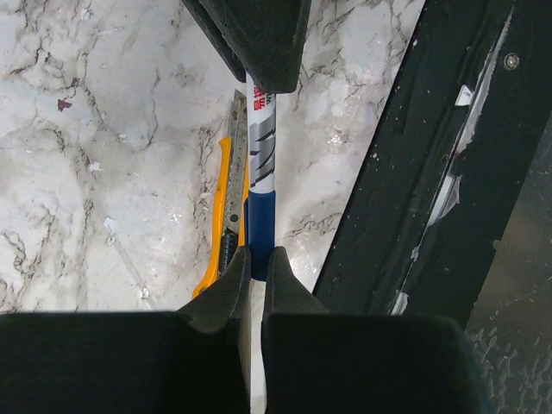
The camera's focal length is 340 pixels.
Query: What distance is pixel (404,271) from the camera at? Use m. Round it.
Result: 0.26
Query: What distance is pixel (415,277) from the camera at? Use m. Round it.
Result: 0.26
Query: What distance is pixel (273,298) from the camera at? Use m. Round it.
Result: 0.09
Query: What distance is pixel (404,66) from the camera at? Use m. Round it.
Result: 0.25
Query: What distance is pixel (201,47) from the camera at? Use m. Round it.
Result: 0.23
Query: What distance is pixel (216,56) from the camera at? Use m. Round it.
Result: 0.23
